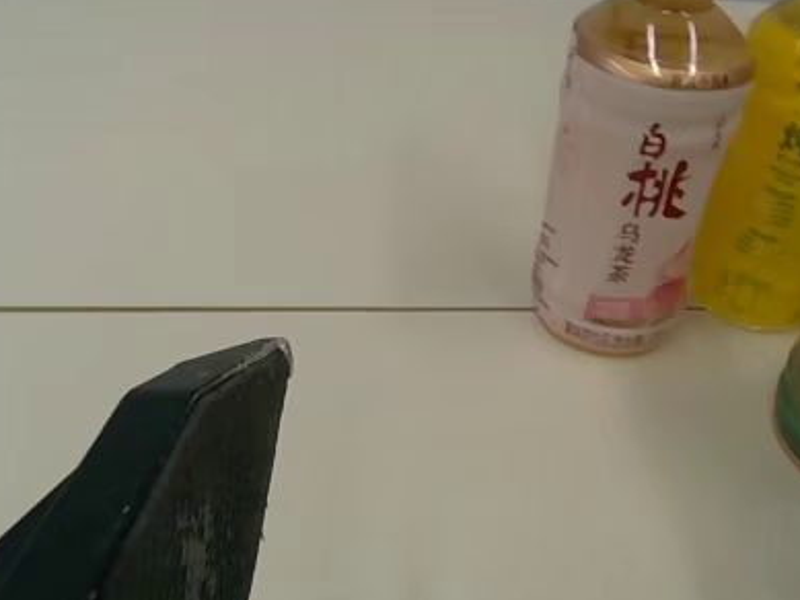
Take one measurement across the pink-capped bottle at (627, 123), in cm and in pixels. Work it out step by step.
True size ≈ 5.5 cm
Endpoints: (560, 110), (726, 143)
Apparent size = √((726 - 560)² + (143 - 110)²) = 169 px
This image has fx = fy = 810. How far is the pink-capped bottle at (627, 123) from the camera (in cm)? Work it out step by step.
Depth = focal length × true size / apparent size = 810 × 5.5 / 169 = 26.4 cm
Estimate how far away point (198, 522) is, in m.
0.072
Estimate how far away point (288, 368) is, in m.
0.103
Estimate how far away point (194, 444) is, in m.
0.071
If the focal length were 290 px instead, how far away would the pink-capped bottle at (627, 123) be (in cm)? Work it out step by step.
Depth = focal length × true size / apparent size = 290 × 5.5 / 169 = 9.4 cm
